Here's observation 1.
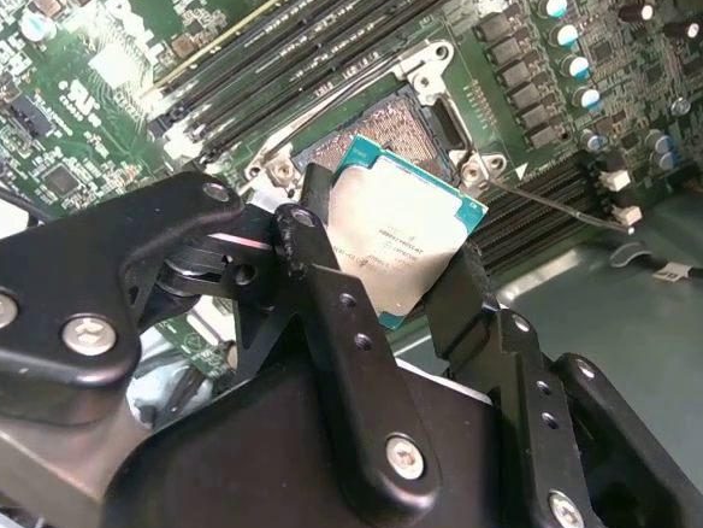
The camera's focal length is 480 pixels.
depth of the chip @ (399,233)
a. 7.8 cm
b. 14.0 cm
b. 14.0 cm
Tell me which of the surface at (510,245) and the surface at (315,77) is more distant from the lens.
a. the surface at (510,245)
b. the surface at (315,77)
a. the surface at (510,245)
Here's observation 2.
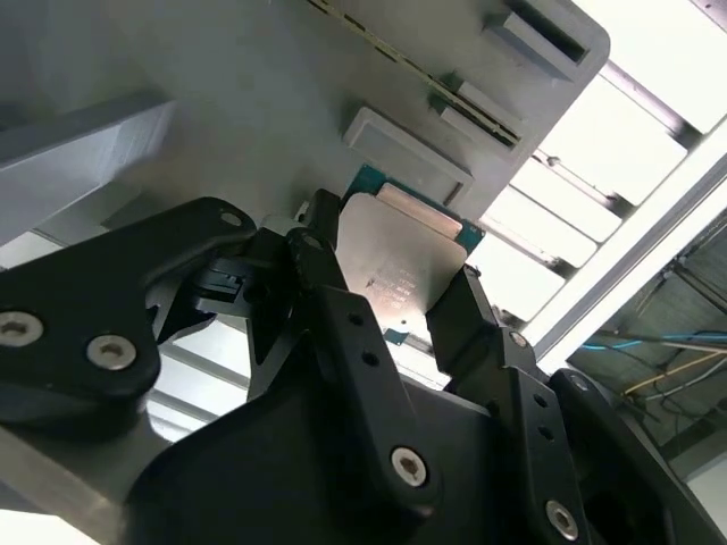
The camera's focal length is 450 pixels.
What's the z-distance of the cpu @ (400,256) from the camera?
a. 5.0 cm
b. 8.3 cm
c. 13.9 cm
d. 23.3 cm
c. 13.9 cm
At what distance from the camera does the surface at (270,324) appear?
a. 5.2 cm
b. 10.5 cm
b. 10.5 cm
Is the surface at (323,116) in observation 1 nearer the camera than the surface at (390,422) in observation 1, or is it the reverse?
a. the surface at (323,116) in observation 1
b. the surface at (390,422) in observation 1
b. the surface at (390,422) in observation 1
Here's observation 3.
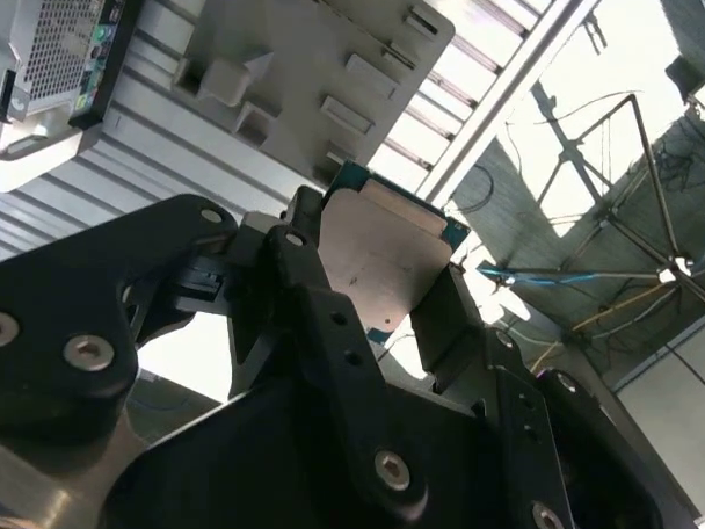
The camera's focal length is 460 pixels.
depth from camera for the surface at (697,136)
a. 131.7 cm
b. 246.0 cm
a. 131.7 cm
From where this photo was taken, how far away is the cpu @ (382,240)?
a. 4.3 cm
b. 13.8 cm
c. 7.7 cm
b. 13.8 cm
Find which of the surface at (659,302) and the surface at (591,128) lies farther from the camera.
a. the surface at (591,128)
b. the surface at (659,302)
b. the surface at (659,302)
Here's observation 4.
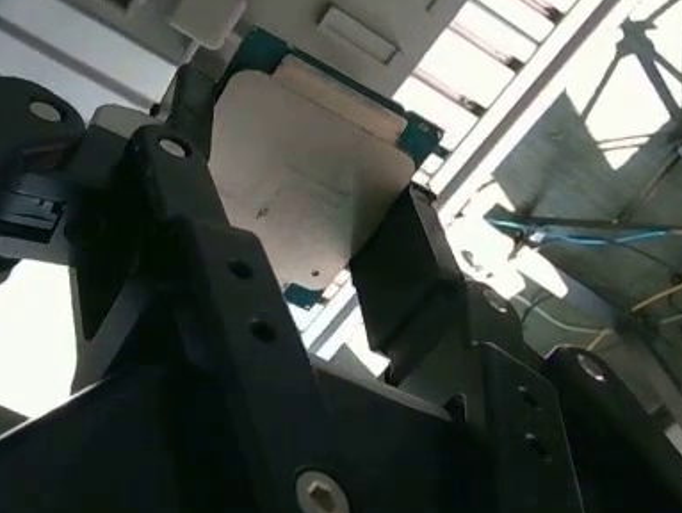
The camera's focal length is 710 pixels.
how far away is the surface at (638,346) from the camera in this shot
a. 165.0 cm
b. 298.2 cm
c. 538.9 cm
a. 165.0 cm
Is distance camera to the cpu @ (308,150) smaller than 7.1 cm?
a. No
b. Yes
a. No
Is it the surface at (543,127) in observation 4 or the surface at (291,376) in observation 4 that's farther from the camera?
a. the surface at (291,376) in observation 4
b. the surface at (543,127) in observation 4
b. the surface at (543,127) in observation 4
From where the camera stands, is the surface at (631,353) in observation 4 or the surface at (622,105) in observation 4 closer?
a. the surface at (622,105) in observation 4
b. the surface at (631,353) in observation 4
a. the surface at (622,105) in observation 4
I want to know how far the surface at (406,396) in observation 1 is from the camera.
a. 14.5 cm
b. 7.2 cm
b. 7.2 cm
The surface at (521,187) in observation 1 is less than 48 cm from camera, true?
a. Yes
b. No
a. Yes
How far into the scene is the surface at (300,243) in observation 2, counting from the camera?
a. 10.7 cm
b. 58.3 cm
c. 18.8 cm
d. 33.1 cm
a. 10.7 cm
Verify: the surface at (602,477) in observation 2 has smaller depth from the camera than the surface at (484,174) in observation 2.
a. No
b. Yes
b. Yes
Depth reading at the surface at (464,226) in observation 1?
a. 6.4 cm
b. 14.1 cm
b. 14.1 cm
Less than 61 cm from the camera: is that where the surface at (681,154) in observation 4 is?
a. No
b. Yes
a. No
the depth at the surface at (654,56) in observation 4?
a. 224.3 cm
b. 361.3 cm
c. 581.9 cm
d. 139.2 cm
d. 139.2 cm
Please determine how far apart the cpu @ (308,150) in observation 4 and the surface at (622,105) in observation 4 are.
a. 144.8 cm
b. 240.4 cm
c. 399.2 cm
a. 144.8 cm
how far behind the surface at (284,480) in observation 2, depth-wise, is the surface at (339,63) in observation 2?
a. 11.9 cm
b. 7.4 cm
a. 11.9 cm
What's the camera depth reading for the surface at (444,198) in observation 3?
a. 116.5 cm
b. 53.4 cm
b. 53.4 cm
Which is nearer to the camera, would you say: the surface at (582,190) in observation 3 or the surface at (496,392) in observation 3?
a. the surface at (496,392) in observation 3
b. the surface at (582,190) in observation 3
a. the surface at (496,392) in observation 3
